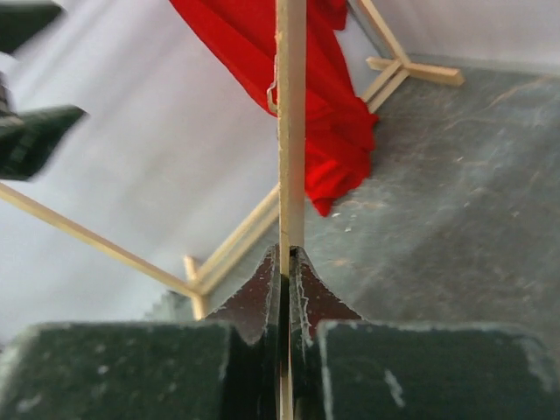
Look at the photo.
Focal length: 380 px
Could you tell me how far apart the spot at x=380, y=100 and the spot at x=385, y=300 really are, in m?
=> ~0.404 metres
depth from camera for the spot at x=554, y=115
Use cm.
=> 44.0 centimetres from the camera.
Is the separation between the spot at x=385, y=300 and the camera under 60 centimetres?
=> Yes.
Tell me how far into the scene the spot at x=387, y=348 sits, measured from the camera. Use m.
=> 0.032 metres.
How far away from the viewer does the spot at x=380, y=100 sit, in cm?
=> I'd estimate 70.3 centimetres.
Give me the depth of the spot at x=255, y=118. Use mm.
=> It's 758 millimetres away.
